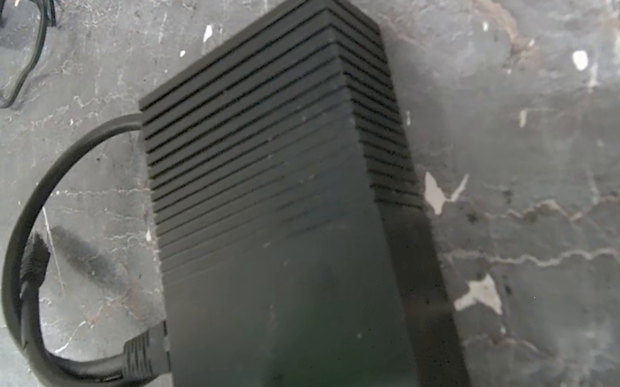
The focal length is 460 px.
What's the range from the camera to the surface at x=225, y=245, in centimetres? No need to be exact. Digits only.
11
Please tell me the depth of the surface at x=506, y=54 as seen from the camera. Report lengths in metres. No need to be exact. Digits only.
0.10
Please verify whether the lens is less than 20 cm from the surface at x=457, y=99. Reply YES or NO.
YES
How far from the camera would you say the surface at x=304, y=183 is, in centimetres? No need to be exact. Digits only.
10
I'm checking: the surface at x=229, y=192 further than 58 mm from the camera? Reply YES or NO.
YES
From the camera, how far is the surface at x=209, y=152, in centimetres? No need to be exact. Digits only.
12
